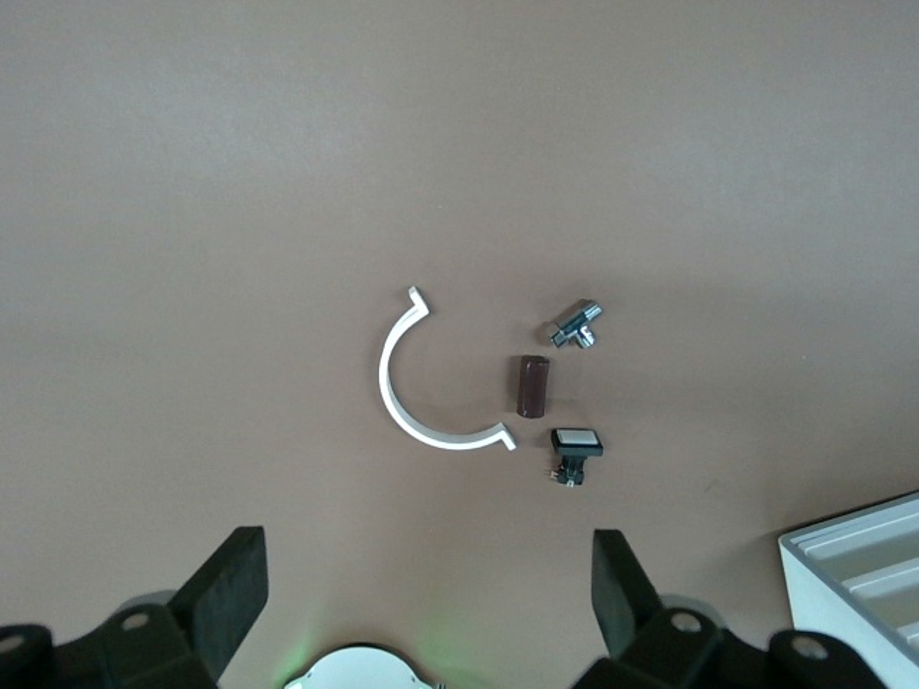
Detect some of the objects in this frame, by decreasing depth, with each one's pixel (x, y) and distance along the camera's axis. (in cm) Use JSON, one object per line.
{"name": "black plastic part", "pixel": [570, 470], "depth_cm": 61.0}
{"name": "white curved plastic part", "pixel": [498, 432], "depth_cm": 59.3}
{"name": "white plastic tray", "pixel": [853, 579], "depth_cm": 58.5}
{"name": "dark brown cylinder", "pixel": [534, 371], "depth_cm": 57.5}

